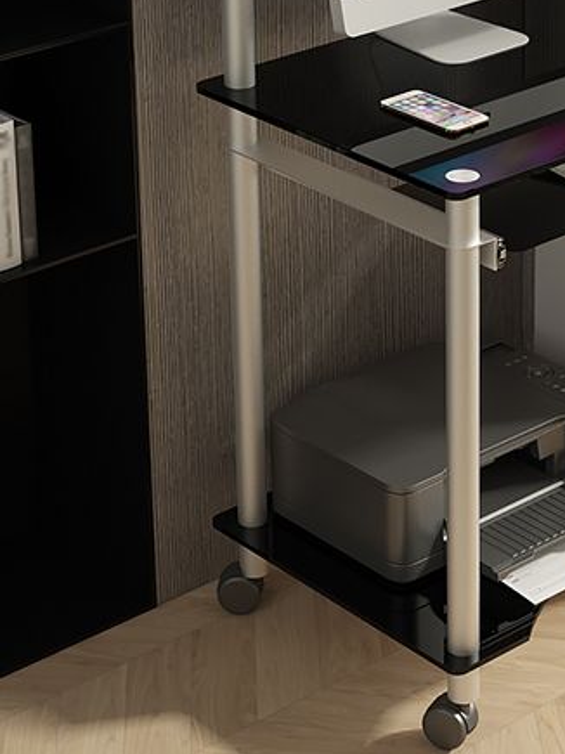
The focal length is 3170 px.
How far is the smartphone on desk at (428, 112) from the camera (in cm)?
414.4
